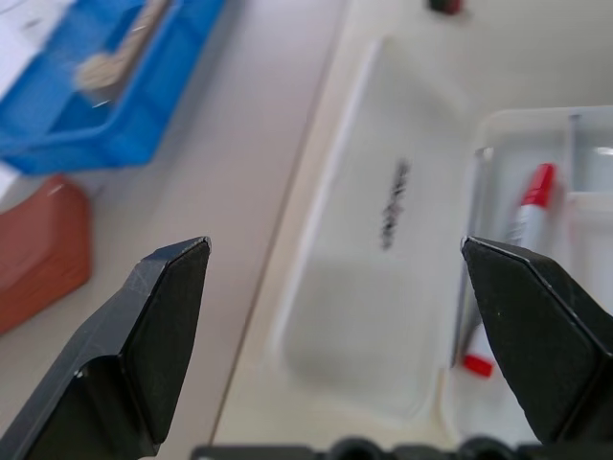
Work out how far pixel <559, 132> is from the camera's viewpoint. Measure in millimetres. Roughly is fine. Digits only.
227
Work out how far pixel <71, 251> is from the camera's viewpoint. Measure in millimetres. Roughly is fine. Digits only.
322
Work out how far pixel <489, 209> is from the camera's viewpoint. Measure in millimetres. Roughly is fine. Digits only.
222
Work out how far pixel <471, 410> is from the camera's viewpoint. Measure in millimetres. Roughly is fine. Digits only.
177
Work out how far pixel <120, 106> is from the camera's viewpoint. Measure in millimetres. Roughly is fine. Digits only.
346
